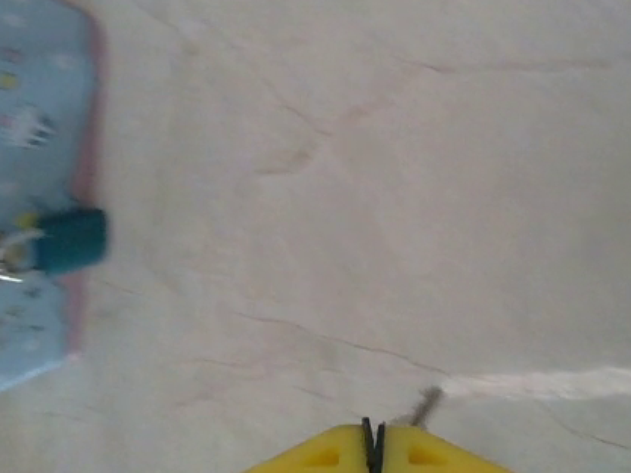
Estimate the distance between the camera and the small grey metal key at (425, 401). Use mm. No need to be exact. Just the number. 172
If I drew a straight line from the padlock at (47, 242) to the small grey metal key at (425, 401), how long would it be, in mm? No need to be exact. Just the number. 156
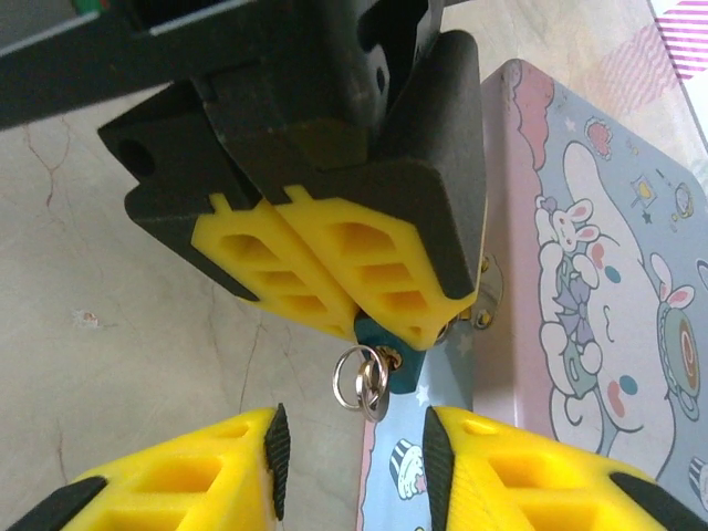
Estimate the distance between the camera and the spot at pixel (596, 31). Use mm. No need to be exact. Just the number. 386
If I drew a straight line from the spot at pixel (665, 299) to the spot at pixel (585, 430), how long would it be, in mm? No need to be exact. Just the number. 68
